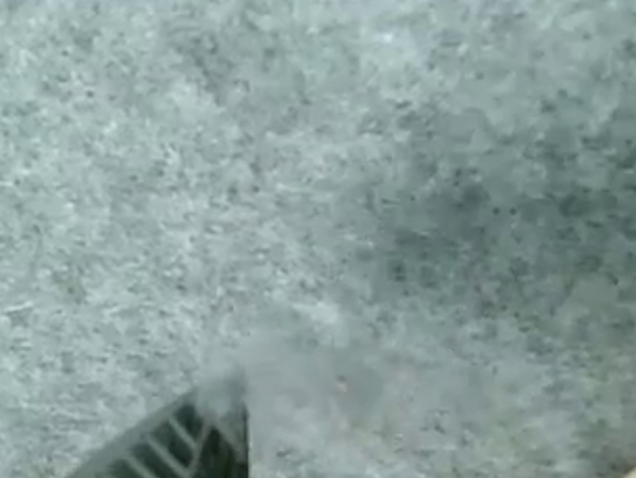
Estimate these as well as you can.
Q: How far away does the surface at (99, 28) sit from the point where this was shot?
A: 12.6 centimeters
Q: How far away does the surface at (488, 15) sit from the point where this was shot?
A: 11.8 centimeters
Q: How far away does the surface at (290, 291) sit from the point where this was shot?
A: 14.9 centimeters
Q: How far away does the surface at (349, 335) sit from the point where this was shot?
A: 15.3 centimeters
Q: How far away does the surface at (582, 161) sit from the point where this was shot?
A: 12.9 centimeters
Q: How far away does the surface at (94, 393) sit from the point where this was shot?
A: 16.8 centimeters
